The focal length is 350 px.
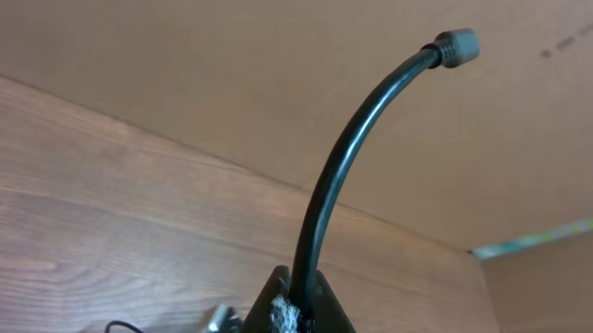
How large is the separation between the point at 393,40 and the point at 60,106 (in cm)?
52.8

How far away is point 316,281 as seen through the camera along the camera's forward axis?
8.2 centimetres

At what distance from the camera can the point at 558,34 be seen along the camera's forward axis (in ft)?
1.500

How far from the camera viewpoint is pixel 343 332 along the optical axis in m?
0.061

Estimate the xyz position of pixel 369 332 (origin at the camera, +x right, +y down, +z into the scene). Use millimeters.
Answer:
(154, 349, 743)

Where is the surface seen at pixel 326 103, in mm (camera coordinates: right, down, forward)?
(50, -105, 583)

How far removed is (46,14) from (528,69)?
2.213ft

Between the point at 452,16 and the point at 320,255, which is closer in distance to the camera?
the point at 452,16

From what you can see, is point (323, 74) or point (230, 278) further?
point (230, 278)

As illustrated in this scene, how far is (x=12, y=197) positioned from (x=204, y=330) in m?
0.328

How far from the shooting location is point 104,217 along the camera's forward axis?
53.6 centimetres

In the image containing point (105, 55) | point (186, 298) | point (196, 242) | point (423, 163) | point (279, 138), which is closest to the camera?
point (105, 55)

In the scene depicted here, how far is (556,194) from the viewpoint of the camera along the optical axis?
813 millimetres

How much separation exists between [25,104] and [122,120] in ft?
0.448

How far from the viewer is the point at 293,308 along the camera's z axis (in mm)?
75

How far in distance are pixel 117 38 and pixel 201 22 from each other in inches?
4.88

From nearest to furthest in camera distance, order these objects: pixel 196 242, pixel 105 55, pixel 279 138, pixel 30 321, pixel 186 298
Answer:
pixel 30 321 → pixel 105 55 → pixel 186 298 → pixel 196 242 → pixel 279 138

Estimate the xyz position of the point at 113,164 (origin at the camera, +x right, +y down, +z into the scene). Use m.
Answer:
(-0.299, -0.004, 0.580)

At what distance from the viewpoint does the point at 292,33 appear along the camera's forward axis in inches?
18.60

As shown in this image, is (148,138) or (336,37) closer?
(336,37)

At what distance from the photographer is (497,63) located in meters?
0.502

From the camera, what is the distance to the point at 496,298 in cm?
107.2

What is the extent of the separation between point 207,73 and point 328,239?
0.450 m
